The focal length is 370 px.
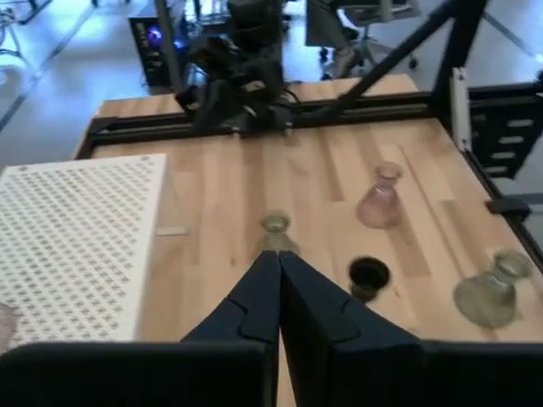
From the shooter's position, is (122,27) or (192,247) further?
(122,27)

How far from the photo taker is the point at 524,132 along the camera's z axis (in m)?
0.830

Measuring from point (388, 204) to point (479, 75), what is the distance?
2.447 m

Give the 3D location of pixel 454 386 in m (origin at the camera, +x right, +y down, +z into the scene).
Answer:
(0.018, 0.018, 0.037)

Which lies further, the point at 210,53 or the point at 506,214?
the point at 506,214

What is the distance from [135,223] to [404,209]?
43.2 cm

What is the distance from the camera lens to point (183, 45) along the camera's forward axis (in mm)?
2279

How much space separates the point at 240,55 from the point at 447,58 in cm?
41.5

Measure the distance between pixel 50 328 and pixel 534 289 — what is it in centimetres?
58.8

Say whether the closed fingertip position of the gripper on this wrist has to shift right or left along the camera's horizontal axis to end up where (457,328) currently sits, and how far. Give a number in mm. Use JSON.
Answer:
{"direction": "right", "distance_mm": 233}

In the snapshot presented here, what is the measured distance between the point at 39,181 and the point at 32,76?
3.259m

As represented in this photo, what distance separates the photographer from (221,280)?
539mm

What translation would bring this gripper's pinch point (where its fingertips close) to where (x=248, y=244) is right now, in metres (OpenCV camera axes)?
(-0.040, 0.046, 0.474)

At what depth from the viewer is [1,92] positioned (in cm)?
285.7

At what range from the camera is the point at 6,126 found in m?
2.505

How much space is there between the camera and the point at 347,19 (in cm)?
241.8

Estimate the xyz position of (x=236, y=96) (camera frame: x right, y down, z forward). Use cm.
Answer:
(-5.0, -15.3, 52.5)

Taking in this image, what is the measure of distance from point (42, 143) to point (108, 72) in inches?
37.32

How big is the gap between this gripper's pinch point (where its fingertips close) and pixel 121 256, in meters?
0.320

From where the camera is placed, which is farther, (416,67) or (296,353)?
(416,67)

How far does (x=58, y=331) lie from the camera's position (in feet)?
1.055

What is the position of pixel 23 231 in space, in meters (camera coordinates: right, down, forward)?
(-0.295, 0.033, 0.411)

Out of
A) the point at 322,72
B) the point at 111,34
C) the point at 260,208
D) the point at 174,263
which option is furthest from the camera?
the point at 111,34

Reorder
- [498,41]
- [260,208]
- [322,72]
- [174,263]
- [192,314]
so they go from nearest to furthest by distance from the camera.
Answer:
[192,314] < [174,263] < [260,208] < [322,72] < [498,41]

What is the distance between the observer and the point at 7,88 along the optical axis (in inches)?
113.97

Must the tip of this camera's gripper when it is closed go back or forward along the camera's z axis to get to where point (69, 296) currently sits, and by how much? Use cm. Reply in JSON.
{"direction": "forward", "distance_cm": 23.8}

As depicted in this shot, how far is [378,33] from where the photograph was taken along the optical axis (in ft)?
9.553
